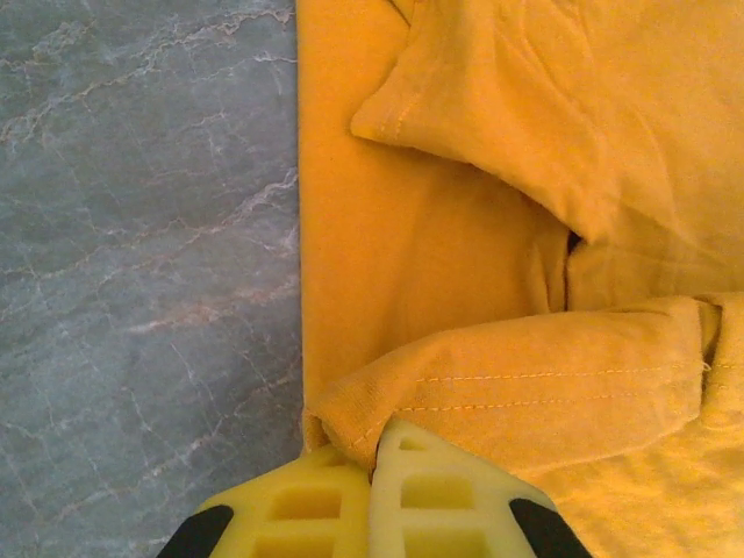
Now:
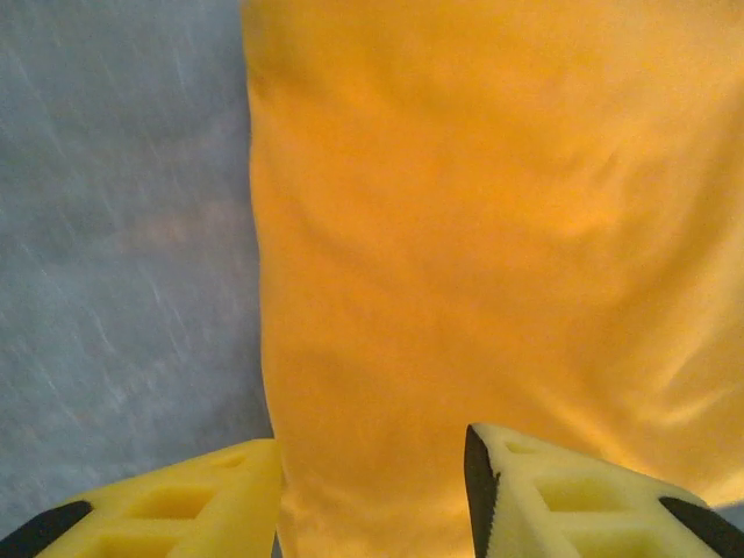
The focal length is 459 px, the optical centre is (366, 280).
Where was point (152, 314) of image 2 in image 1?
[185, 392]
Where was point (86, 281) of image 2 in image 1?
[121, 361]
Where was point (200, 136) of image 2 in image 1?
[230, 212]
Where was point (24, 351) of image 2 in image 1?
[65, 430]
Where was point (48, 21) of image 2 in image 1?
[79, 90]
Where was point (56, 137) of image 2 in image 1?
[89, 214]
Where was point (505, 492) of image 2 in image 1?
on the gripper
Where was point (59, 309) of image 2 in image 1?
[96, 389]
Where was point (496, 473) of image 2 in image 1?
on the gripper
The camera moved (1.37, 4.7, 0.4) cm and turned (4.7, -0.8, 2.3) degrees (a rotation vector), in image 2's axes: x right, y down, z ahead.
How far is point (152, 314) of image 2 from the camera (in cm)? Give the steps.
Match in image 1: (185, 392)
Lens distortion: small
With the camera's turn undone = (185, 392) rotated by (-4.7, 0.8, -2.3) degrees = (194, 439)
Shift in y = 439 - 314 = 125 px
Pixels from centre = 439 - 280 = 159 px
Depth = (focal length * move down - pixels from centre * move ahead) / shift = (459 * 4.7 - 159 * 0.4) / 125 = (2157.3 - 63.6) / 125 = 2093.7 / 125 = 16.7 cm
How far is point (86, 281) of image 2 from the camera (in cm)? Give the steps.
Match in image 1: (121, 361)
Lens distortion: small
With the camera's turn undone = (121, 361) rotated by (-4.7, 0.8, -2.3) degrees = (129, 410)
Shift in y = 410 - 281 = 129 px
Pixels from centre = 410 - 280 = 130 px
Depth = (focal length * move down - pixels from centre * move ahead) / shift = (459 * 4.7 - 130 * 0.4) / 129 = (2157.3 - 52) / 129 = 2105.3 / 129 = 16.3 cm
